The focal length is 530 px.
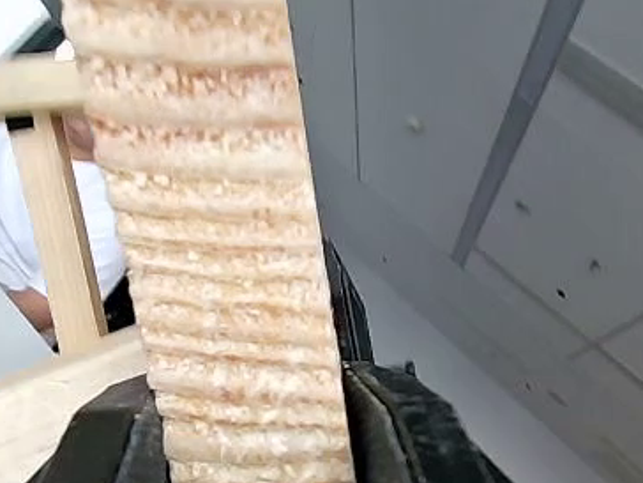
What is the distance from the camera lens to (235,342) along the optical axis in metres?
0.08

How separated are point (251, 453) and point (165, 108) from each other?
51 millimetres

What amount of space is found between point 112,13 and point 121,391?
0.05 m

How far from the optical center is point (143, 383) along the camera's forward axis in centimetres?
8.1

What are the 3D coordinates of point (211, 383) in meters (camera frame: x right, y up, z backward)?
(-0.016, -0.020, -0.075)

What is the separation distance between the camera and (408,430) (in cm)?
6.7

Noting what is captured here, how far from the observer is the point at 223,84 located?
3.04 inches

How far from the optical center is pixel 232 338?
0.249 feet

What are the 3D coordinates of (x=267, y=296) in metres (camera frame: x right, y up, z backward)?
(-0.008, -0.008, -0.077)

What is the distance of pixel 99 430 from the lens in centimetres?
6.6

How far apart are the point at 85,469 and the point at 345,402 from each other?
4.0 cm

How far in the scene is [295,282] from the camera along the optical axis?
0.08 metres

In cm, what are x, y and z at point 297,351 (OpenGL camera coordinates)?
(-0.3, -1.6, -7.7)

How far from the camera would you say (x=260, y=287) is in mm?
77

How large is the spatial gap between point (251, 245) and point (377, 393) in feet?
0.09

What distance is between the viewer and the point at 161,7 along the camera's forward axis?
76 mm
